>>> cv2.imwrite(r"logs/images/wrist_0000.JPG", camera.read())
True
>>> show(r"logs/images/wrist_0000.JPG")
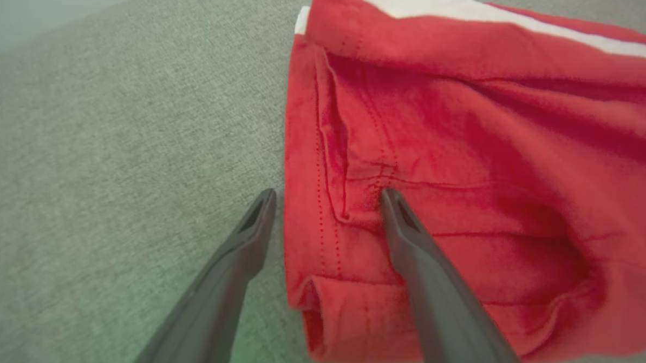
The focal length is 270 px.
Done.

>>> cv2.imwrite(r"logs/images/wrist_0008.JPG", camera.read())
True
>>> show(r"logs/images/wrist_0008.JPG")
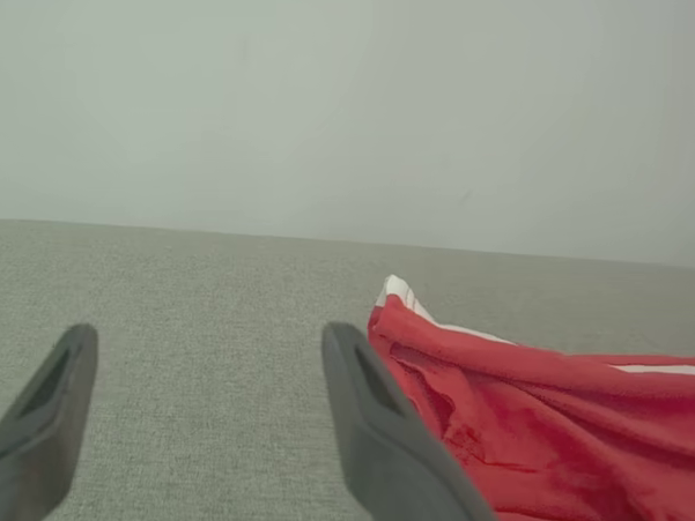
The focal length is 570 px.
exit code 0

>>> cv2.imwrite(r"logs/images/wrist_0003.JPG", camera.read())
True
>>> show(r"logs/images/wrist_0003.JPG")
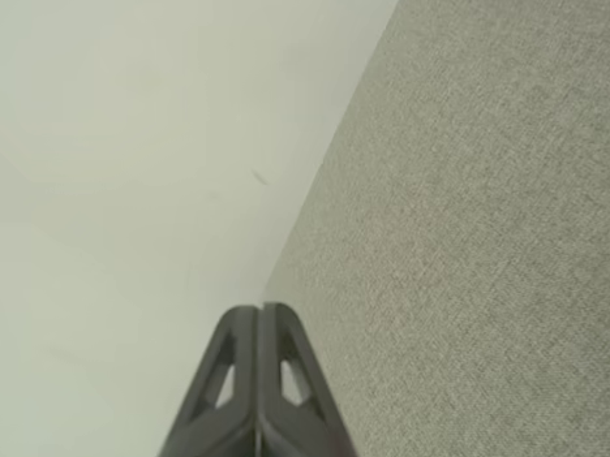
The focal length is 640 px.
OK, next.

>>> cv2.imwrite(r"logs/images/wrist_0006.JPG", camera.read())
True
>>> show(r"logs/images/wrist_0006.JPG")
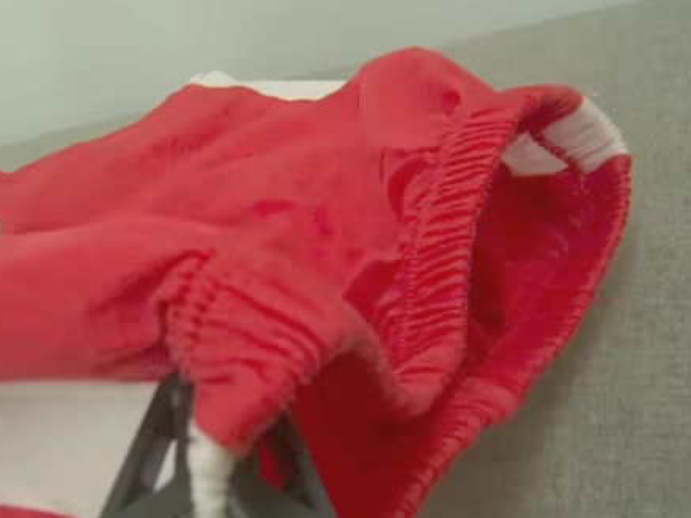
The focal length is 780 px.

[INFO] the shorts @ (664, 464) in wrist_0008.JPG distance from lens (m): 0.256
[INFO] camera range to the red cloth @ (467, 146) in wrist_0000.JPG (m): 0.109
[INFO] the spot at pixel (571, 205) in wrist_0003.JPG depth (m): 0.211
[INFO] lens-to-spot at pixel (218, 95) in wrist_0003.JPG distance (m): 0.597
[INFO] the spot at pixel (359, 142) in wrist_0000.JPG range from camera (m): 0.107
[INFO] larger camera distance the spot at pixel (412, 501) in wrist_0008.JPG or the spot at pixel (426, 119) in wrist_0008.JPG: spot at pixel (426, 119) in wrist_0008.JPG
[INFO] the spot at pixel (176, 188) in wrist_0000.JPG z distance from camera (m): 0.102
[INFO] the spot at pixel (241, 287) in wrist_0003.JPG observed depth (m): 0.674
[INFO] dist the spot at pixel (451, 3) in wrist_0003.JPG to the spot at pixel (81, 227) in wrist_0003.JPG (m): 0.416
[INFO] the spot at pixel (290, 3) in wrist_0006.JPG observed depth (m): 0.592
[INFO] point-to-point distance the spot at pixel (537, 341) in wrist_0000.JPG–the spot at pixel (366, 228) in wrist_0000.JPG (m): 0.071
